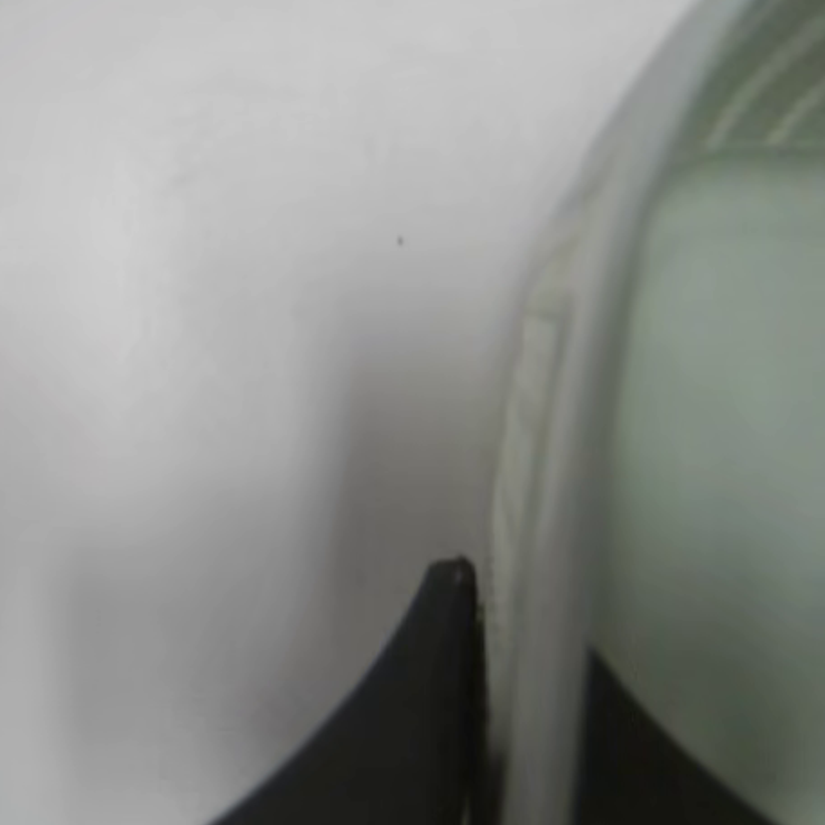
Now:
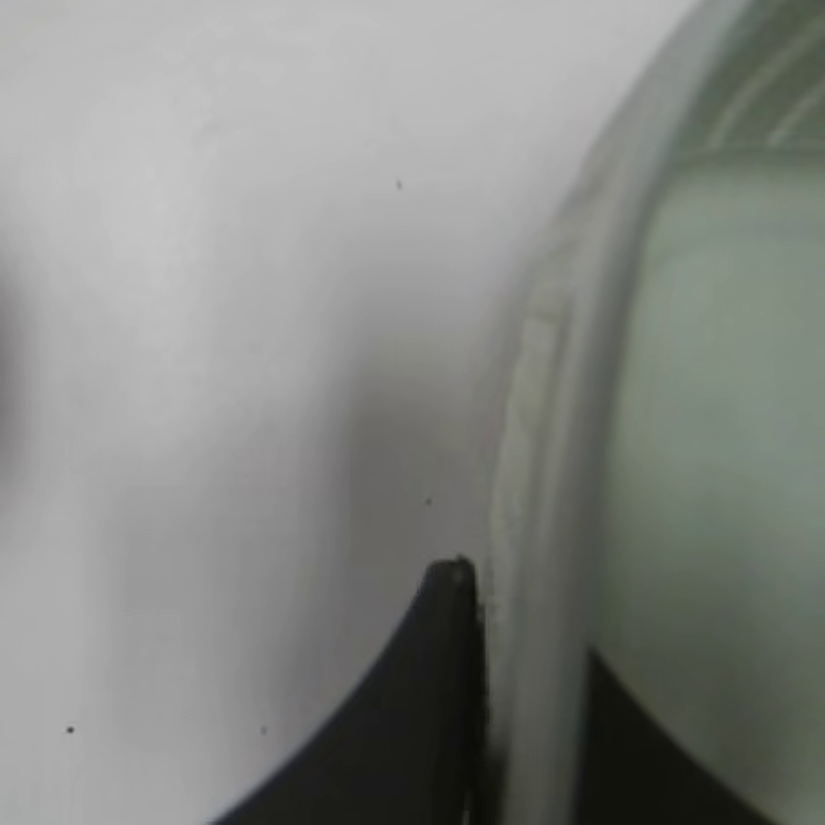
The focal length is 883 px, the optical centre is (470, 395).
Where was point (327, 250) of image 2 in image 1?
[304, 311]
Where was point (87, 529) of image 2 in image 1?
[31, 638]
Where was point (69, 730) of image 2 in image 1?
out of view
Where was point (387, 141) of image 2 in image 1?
[371, 186]
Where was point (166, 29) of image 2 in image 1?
[115, 65]
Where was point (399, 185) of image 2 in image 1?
[386, 235]
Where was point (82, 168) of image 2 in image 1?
[20, 225]
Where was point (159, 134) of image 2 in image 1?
[109, 184]
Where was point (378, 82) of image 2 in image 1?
[359, 119]
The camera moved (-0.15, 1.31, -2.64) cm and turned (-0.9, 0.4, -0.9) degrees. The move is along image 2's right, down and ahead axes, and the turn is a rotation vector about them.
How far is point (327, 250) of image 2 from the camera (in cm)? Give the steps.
Same point in image 1: (304, 311)
Lens distortion: small
Corrected for the turn = (304, 311) rotated by (0.9, -0.4, 0.9) degrees = (299, 294)
Parallax in y = 294 - 250 = 44 px
Pixels from centre = 294 - 395 = -101 px
Depth = (focal length * move down - pixels from centre * move ahead) / parallax = (883 * 1.31 - (-101) * (-2.64)) / 44 = (1156.73 - 266.64) / 44 = 890.09 / 44 = 20.2 cm
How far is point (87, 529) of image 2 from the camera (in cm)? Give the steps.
Same point in image 1: (31, 638)
Lens distortion: small
Corrected for the turn = (31, 638) rotated by (0.9, -0.4, 0.9) degrees = (21, 617)
Parallax in y = 617 - 529 = 88 px
Pixels from centre = 617 - 395 = 222 px
Depth = (focal length * move down - pixels from centre * move ahead) / parallax = (883 * 1.31 - 222 * (-2.64)) / 88 = (1156.73 - (-586.08)) / 88 = 1742.81 / 88 = 19.8 cm
